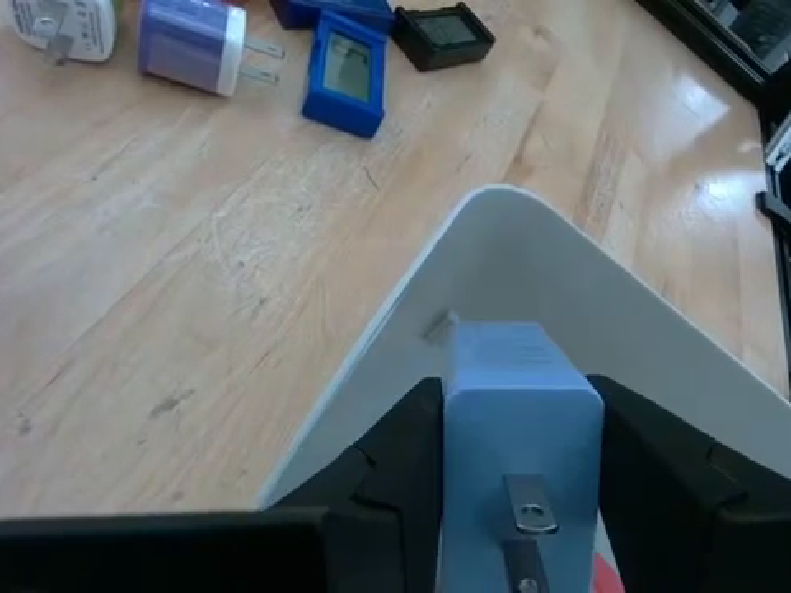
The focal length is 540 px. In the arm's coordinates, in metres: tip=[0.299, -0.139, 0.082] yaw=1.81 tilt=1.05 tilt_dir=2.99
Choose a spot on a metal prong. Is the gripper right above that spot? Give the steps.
Metal prong: pixel (528, 511)
Spot straight below the gripper: (511, 395)
Error right in the picture ≈ -0.006 m, ignoring height (the point only appears right of the landing spot because of the viewpoint)
Error up in the picture ≈ -0.025 m
Picture right, in the arm's axes = (cos(yaw), sin(yaw)) = (cos(1.81), sin(1.81)) = (-0.237, 0.972)
Picture up, in the arm's axes = (-sin(yaw), cos(yaw)) = (-0.972, -0.237)
Move = error right × picture right + error up × picture up = -0.006 × (-0.237, 0.972) + (-0.025) × (-0.972, -0.237) = (0.026, 0.000) m
New position = tip + move = (0.299, -0.139) + (0.026, 0.000) = (0.325, -0.139) m
Distance to move = √(0.026² + 0.000²) = 0.026 m
Lined up (within 0.02 m)? 0.026 ≥ 0.02, so no
